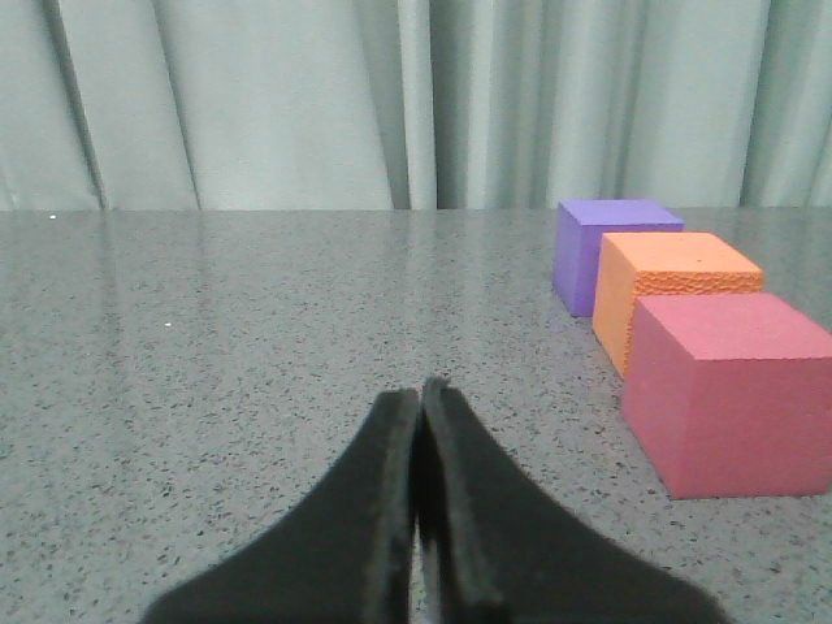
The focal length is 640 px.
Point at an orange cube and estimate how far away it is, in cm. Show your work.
Position in the image: (642, 263)
Endpoints: (593, 318), (718, 239)
Size in the image = √((718 - 593)² + (318 - 239)²) = 148 px
Physical size ≈ 7.7 cm
Depth = focal length × physical size / size in the image = 640 × 7.7 / 148 = 33.3 cm
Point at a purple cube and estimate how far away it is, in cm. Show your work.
Position in the image: (585, 220)
Endpoints: (553, 280), (637, 200)
Size in the image = √((637 - 553)² + (280 - 200)²) = 116 px
Physical size ≈ 7.5 cm
Depth = focal length × physical size / size in the image = 640 × 7.5 / 116 = 41.4 cm
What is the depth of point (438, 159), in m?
0.65
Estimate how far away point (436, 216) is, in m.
0.62
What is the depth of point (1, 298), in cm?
43.2
